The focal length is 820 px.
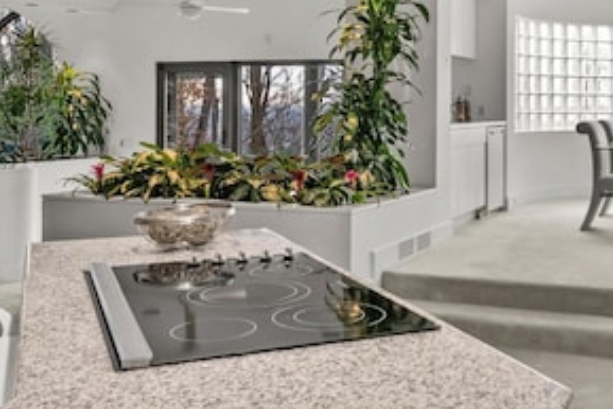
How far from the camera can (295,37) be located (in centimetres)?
909

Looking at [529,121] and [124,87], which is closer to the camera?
[529,121]

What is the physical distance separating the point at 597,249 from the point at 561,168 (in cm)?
333

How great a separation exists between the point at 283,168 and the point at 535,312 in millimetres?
1966

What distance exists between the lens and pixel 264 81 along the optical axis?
377 inches

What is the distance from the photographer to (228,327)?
1.49m

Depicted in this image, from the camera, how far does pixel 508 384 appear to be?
46.0 inches

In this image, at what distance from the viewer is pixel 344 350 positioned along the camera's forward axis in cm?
135

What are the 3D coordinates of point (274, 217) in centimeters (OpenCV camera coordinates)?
(-18, 7, 508)

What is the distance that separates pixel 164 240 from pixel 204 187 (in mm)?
3405

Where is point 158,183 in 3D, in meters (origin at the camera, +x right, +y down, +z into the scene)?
(-0.97, -0.16, 5.75)

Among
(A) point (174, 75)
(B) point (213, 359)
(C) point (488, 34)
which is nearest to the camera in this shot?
(B) point (213, 359)

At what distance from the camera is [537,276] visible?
486cm

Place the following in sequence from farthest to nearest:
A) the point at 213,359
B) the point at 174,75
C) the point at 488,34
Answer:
the point at 174,75
the point at 488,34
the point at 213,359

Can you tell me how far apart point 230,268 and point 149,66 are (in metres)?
8.45

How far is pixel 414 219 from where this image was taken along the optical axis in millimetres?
5688

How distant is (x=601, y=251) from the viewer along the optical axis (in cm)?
563

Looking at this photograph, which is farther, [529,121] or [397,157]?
[529,121]

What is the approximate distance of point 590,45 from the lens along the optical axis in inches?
347

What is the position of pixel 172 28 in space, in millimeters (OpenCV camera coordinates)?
(-1544, -2078, 9856)

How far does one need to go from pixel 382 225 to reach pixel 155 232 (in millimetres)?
3086

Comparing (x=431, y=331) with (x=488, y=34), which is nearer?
(x=431, y=331)

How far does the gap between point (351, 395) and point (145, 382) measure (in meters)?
0.30
